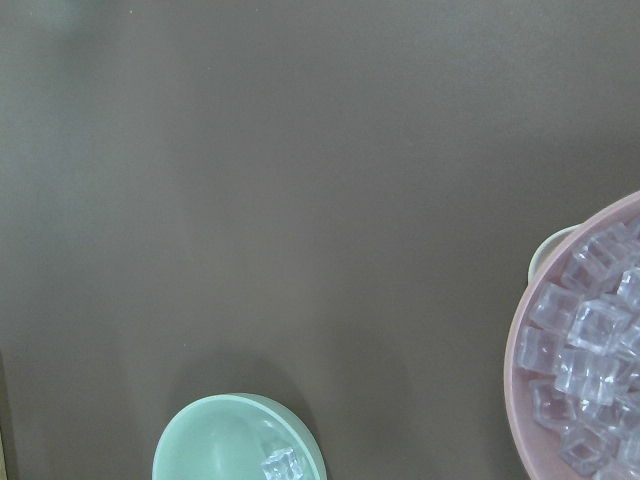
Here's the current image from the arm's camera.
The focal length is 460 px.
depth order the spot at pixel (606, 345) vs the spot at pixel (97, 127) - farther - the spot at pixel (97, 127)
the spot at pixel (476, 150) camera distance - 12.9 inches
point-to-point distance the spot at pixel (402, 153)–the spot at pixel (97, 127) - 11.4 inches
